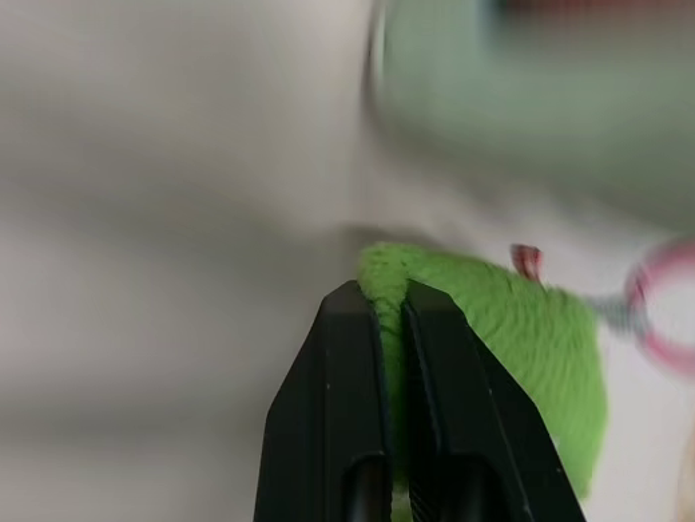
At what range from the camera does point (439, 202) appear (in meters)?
0.128

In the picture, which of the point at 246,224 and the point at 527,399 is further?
the point at 246,224

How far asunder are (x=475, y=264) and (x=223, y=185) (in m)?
0.053

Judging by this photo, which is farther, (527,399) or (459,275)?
(459,275)

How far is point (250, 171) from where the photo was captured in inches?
3.70

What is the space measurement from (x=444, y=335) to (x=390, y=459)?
0.020 metres

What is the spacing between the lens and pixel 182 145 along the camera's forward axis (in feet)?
0.279

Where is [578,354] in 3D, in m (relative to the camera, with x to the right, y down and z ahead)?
(0.050, 0.020, 0.117)

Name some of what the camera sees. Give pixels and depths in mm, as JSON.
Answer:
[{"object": "green plush keychain", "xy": [511, 336], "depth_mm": 109}]

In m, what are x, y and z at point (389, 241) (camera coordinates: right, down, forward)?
(0.010, -0.005, 0.121)

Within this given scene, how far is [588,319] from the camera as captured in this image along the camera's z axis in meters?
0.122

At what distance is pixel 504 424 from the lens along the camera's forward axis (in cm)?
6.5

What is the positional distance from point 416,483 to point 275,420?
2.2 cm

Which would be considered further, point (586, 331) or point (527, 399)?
point (586, 331)

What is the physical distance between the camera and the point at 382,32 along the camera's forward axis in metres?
0.104

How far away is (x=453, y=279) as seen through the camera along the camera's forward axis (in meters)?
0.102

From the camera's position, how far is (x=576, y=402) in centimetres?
11.6

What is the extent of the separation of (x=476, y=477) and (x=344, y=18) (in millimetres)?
81
